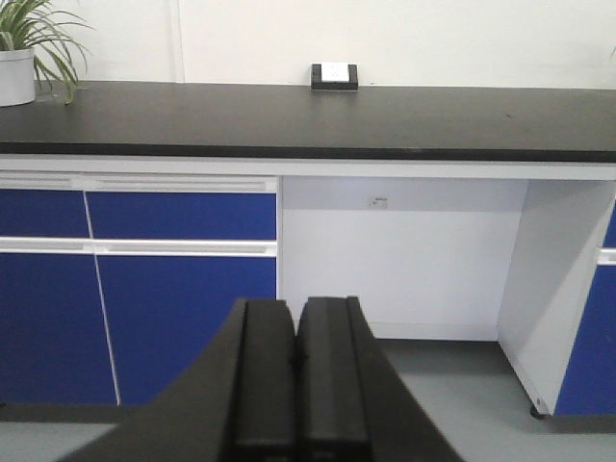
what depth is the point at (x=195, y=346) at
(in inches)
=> 42.8 in
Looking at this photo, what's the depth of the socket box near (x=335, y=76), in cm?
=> 147.4 cm
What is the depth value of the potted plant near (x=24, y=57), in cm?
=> 115.1 cm
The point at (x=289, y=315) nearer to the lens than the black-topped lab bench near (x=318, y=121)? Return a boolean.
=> true
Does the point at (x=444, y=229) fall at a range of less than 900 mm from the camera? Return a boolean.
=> false
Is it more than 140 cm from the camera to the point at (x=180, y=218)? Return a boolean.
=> false
